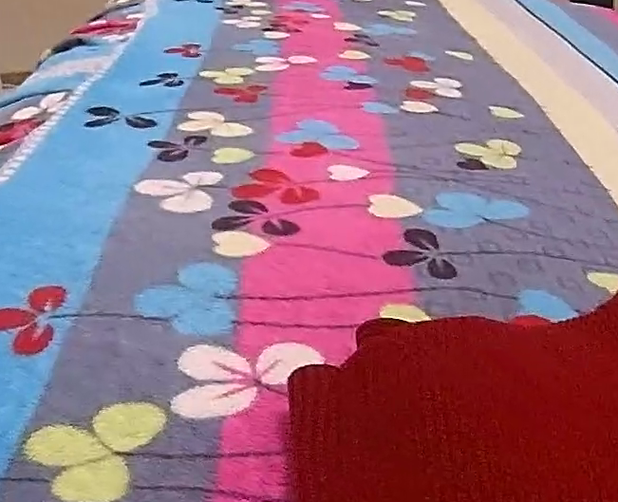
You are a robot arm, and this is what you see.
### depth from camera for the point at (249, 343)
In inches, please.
15.6 in

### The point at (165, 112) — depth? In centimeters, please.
70.9 cm

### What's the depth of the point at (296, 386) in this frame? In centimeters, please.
33.2 cm

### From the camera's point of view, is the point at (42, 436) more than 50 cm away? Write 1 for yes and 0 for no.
0

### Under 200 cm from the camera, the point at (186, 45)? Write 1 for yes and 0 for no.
1

